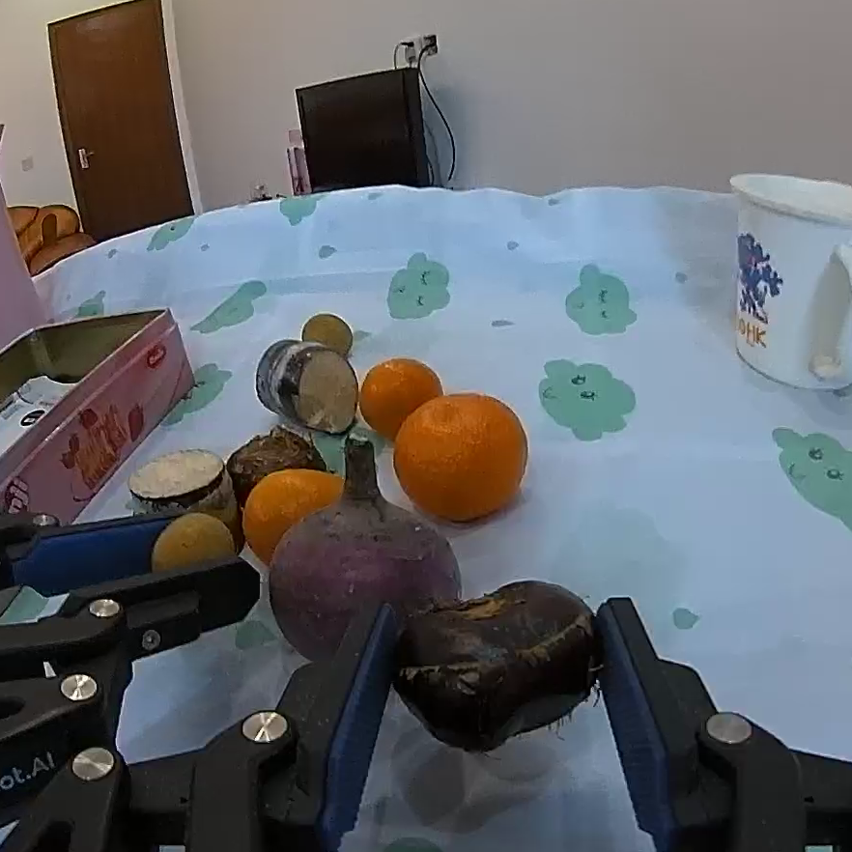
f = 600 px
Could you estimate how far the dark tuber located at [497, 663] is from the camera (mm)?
99 millimeters
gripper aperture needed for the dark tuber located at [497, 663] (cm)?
3.8 centimeters
